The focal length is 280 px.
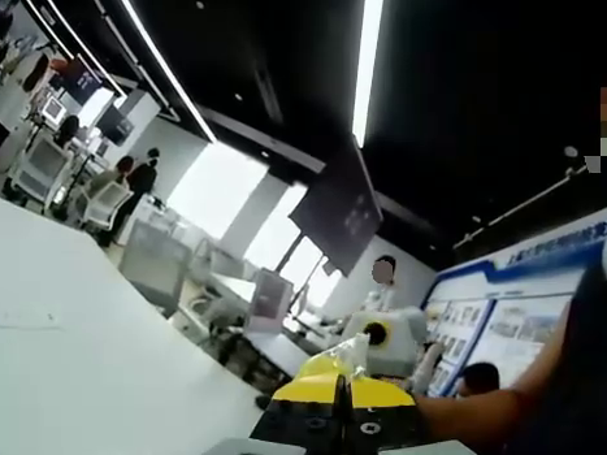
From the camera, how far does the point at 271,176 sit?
208.89 inches

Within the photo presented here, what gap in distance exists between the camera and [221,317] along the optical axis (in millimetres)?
2133

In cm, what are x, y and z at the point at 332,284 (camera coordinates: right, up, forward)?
(49.3, -99.1, 473.2)

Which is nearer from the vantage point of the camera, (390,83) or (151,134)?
(390,83)

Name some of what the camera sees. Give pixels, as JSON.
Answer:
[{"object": "desk", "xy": [33, 388]}, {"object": "flat white plate", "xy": [7, 315]}]

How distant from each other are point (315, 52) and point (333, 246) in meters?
2.285

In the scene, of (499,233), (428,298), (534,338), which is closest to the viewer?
(534,338)

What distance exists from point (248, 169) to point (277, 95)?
2172 millimetres

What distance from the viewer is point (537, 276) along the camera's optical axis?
1594mm

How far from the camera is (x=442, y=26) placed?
1.370 meters

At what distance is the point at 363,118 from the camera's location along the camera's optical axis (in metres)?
2.192

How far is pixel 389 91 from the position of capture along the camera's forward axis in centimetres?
228.3

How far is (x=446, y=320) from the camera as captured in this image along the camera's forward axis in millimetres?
2912

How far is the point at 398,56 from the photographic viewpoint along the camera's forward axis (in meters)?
1.866

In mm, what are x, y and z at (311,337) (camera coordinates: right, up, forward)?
(42, -799, 1900)

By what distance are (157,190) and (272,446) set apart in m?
6.129

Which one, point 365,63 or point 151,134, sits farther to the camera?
point 151,134

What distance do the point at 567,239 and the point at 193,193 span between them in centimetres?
579.6
